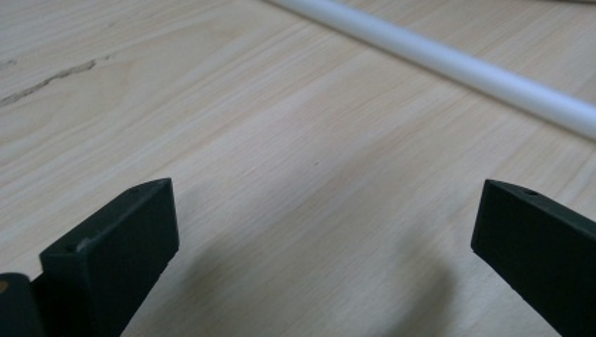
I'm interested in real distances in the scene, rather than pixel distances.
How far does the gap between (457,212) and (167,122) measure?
123 mm

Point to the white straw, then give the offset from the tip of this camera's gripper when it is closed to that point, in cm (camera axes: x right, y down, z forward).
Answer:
(451, 66), offset (6.3, -5.5, 3.1)

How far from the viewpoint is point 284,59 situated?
0.151 metres

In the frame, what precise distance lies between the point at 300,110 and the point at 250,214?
2.05 inches

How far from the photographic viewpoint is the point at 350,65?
149 mm

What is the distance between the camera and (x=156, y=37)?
0.157m

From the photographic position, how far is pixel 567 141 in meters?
0.130

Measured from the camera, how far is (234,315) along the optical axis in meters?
0.096

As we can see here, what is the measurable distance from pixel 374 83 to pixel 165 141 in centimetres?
9.8

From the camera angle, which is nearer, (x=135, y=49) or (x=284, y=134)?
(x=284, y=134)

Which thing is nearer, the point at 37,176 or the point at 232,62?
the point at 37,176

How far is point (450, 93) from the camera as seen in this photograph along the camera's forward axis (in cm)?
14.2

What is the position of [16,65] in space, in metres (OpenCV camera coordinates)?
(-0.136, -0.050, 0.146)

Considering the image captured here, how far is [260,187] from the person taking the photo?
11.7 cm

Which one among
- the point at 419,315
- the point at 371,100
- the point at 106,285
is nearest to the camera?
the point at 106,285

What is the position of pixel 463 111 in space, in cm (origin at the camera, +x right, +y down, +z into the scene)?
(7.5, -2.5, 13.6)

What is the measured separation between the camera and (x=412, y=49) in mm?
148

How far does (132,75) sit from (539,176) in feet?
0.602
